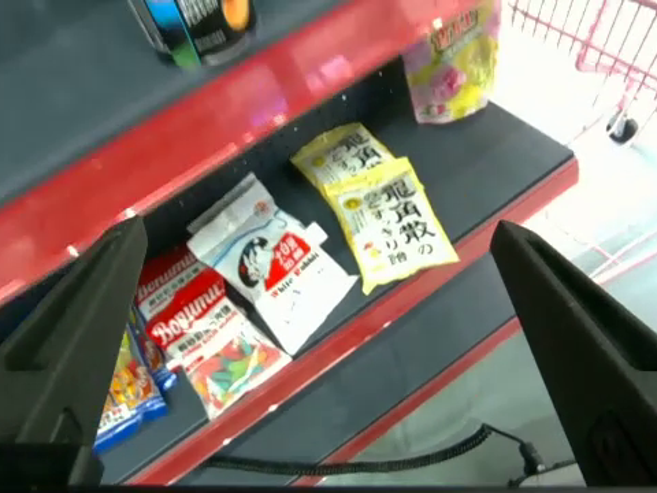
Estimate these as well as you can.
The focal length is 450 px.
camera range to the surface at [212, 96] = 240 millimeters
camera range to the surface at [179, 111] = 235 millimeters
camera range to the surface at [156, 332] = 587 millimeters
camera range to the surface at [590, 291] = 104 millimeters
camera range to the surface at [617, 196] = 1249 millimeters
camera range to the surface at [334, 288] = 613 millimeters
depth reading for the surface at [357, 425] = 912 millimeters
